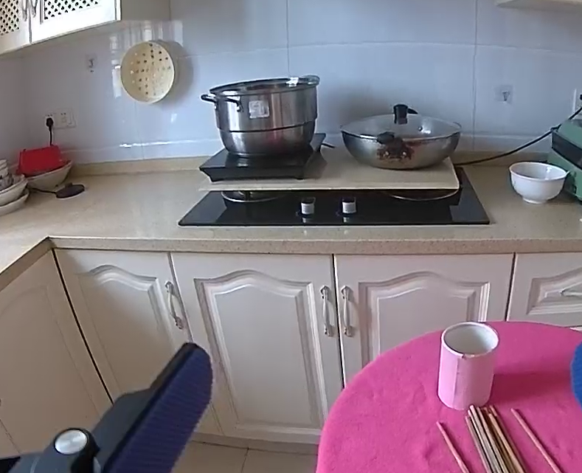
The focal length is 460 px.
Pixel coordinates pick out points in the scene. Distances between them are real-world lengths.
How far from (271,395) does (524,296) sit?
2.396 feet

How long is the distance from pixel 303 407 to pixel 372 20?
1.177 meters

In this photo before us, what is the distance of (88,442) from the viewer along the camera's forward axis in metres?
0.082

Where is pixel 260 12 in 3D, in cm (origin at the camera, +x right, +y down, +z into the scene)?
(-12.7, -71.6, 134.4)

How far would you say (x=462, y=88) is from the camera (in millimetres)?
1308

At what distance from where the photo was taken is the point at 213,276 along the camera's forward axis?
42.76 inches

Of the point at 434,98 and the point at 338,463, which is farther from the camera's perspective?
the point at 434,98

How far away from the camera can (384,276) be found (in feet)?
3.262

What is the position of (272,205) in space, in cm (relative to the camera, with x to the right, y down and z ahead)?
(-4.9, -8.0, 118.8)

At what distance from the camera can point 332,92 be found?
55.35 inches

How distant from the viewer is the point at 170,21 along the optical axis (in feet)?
4.629

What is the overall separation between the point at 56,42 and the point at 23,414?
1.278 m

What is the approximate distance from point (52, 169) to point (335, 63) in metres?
1.108

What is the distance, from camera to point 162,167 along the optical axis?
63.65 inches

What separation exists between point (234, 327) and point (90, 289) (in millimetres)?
437

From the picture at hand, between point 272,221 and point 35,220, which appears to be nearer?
point 272,221

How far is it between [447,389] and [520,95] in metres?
1.082

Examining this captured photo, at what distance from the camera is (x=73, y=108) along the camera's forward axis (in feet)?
5.279

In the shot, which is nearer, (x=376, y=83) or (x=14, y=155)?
(x=376, y=83)

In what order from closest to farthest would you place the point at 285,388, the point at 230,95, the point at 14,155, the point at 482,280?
1. the point at 482,280
2. the point at 230,95
3. the point at 285,388
4. the point at 14,155

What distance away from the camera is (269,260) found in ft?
3.399

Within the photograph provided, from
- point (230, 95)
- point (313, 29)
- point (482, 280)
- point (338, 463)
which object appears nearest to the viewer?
point (338, 463)

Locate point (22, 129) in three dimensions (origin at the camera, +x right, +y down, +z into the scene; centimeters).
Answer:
(-113.2, -41.0, 160.1)
